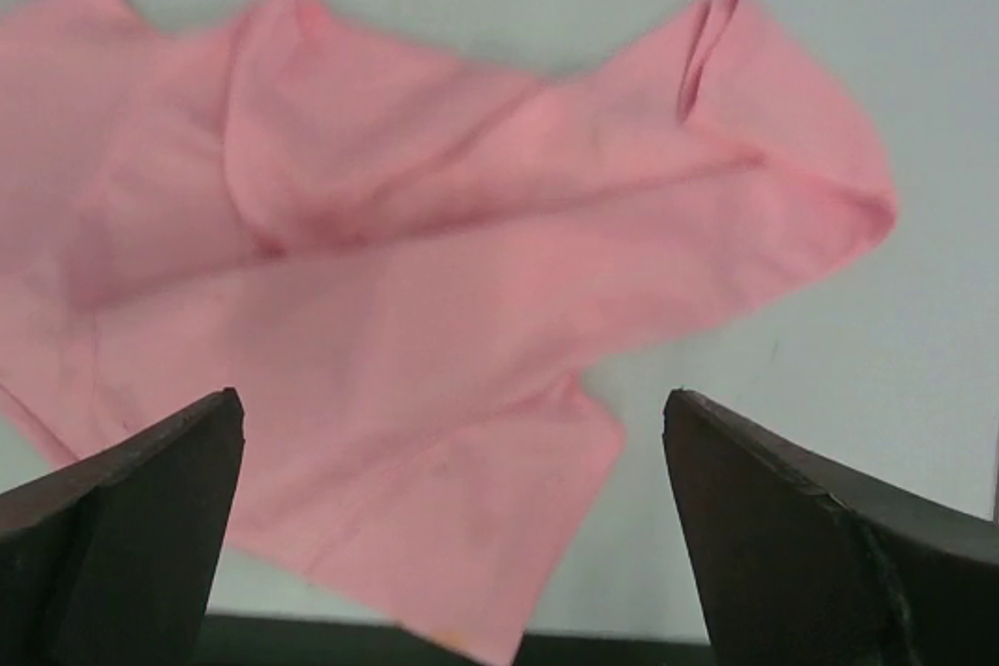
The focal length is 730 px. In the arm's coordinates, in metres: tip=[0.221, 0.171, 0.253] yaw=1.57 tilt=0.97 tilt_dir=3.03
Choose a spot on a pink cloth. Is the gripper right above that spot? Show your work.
Pink cloth: at (365, 227)
Spot straight below the gripper: (389, 388)
Offset right in the picture ≈ -0.012 m
Offset up in the picture ≈ 0.083 m
Picture right, in the arm's axes = (cos(yaw), sin(yaw)) = (cos(1.57), sin(1.57)) = (0.001, 1.000)
Picture up, in the arm's axes = (-sin(yaw), cos(yaw)) = (-1.000, 0.001)
Move = offset right · picture right + offset up · picture up = -0.012 · (0.001, 1.000) + 0.083 · (-1.000, 0.001) = (-0.083, -0.012) m
Goal = tip + move = (0.221, 0.171) + (-0.083, -0.012) = (0.138, 0.159) m
Length of the move = √((-0.083)² + (-0.012)²) = 0.084 m
Lined up (within 0.02 m)? 0.084 ≥ 0.02, so no
